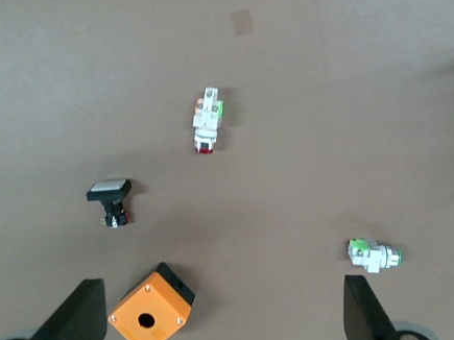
- sideways offset of the orange box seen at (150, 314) from fingertips: 119 mm to the left.
- tool-frame up/down offset to the orange box: 196 mm down.
- the orange box distance from viewpoint: 510 mm.
